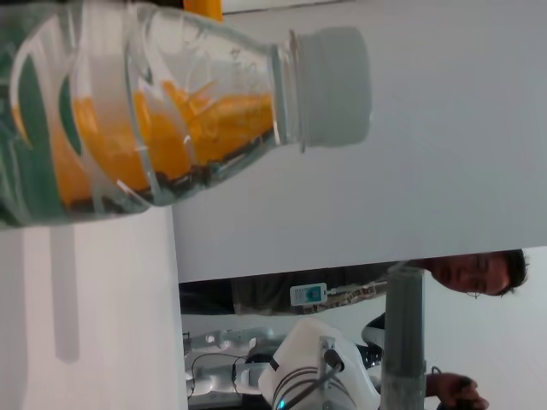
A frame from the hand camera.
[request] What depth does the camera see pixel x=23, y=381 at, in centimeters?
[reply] 29.6 cm
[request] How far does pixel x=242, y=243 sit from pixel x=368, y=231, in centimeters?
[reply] 19.8 cm
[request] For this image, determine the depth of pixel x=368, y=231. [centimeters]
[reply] 81.0 cm
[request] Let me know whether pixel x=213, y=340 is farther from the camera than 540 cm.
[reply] no
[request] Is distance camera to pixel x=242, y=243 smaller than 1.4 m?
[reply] yes
